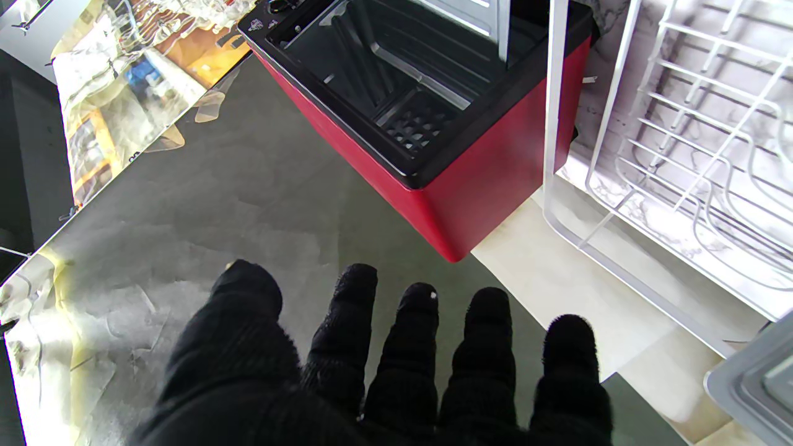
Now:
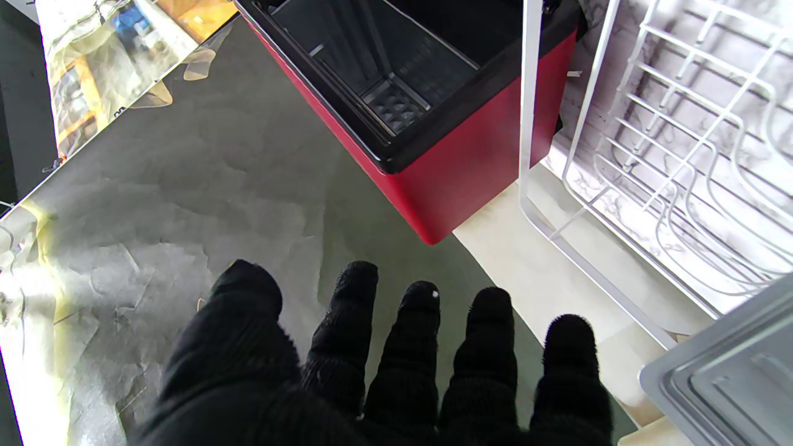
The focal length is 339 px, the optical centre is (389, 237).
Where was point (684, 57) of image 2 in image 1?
[707, 51]
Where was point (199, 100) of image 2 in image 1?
[211, 140]
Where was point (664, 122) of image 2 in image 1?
[689, 119]
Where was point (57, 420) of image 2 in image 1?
out of view
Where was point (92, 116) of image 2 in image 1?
[106, 164]
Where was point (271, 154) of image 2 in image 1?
[283, 186]
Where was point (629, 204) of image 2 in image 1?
[656, 207]
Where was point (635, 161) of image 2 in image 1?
[662, 160]
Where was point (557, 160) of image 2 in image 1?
[574, 169]
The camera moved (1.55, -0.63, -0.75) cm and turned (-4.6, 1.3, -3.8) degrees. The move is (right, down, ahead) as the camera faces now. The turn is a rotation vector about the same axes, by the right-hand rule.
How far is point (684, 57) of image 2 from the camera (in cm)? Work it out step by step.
Same point in image 1: (707, 51)
Lens distortion: small
Corrected for the turn = (707, 51) rotated by (4.6, -1.3, 3.8) degrees = (720, 41)
Parallax in x = 720 - 684 = 36 px
Pixels from centre = 720 - 389 = 331 px
Depth = (focal length × move right - pixels from centre × move ahead) / parallax = (339 × 1.55 - 331 × (-0.75)) / 36 = (525.45 - (-248.25)) / 36 = 773.7 / 36 = 21.5 cm
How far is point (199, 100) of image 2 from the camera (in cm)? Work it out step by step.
Same point in image 1: (211, 140)
Lens distortion: small
Corrected for the turn = (211, 140) rotated by (4.6, -1.3, 3.8) degrees = (204, 96)
Parallax in x = 204 - 199 = 5 px, too small to triangulate
Depth ≈ 86.3 cm
